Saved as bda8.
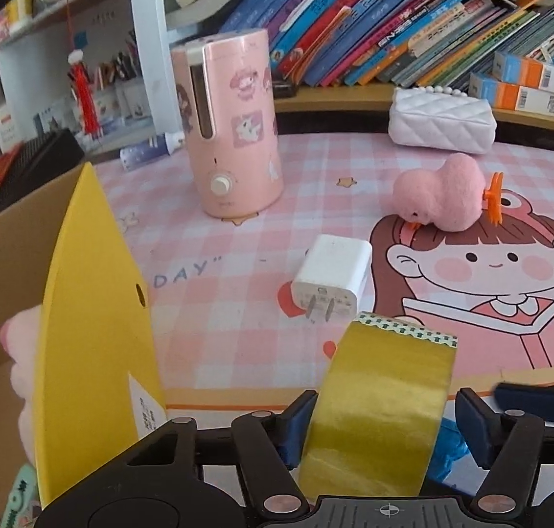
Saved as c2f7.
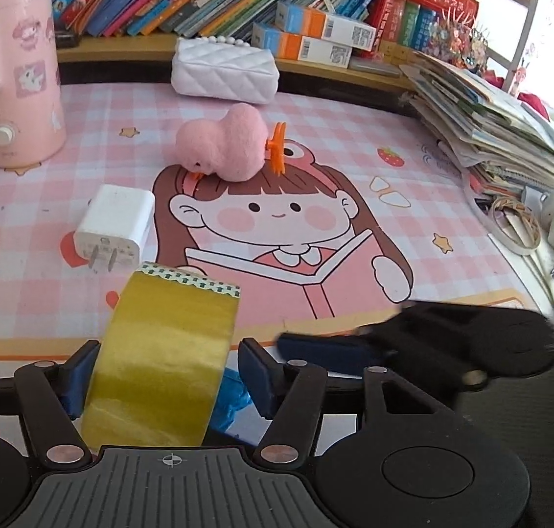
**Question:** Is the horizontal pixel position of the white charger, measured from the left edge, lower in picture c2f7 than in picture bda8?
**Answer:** yes

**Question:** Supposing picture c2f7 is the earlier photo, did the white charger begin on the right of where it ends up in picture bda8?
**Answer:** no

